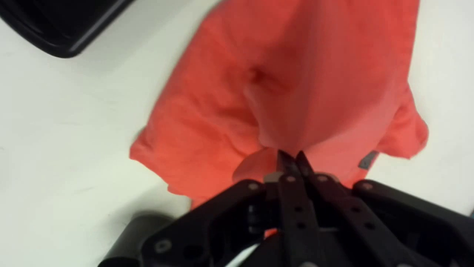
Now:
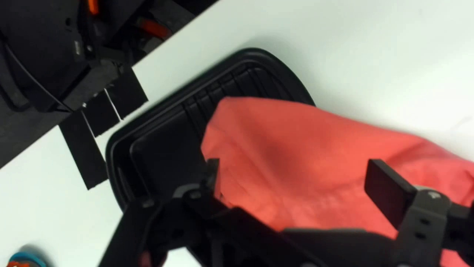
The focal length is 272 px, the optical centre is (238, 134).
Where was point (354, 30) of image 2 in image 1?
out of view
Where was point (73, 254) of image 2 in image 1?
out of view
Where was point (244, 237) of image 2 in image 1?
on the gripper
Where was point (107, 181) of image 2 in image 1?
out of view
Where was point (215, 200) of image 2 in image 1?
on the gripper
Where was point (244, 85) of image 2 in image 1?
out of view
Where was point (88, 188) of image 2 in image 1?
out of view
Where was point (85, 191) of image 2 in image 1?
out of view
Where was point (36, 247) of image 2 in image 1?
out of view
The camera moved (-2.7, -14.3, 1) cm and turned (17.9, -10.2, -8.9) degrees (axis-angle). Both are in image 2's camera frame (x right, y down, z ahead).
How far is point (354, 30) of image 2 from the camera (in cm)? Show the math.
Match in image 1: out of view, so can't triangulate
Estimated depth ≈ 25.7 cm
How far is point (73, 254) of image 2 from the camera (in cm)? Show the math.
Match in image 1: out of view, so can't triangulate
Estimated depth ≈ 40.7 cm
